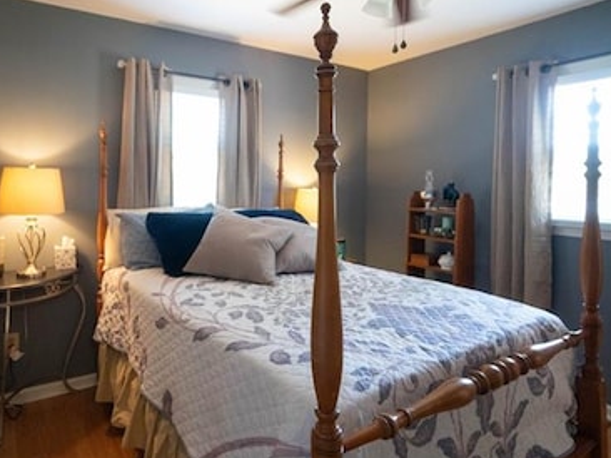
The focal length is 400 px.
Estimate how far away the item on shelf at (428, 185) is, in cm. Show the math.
Opposite edges: (427, 169), (427, 206)
True size ≈ 31.5 cm
Size in pixels = 206 - 169 = 37 px
Depth = focal length * true size / size in pixels = 400 * 31.5 / 37 = 340.5 cm
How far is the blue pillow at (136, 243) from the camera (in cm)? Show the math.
Opposite edges: (139, 210), (139, 269)
True size ≈ 34.8 cm
Size in pixels = 269 - 210 = 59 px
Depth = focal length * true size / size in pixels = 400 * 34.8 / 59 = 235.9 cm
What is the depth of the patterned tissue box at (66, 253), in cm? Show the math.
Opposite edges: (65, 235), (65, 270)
True size ≈ 21.3 cm
Size in pixels = 270 - 235 = 35 px
Depth = focal length * true size / size in pixels = 400 * 21.3 / 35 = 243.4 cm
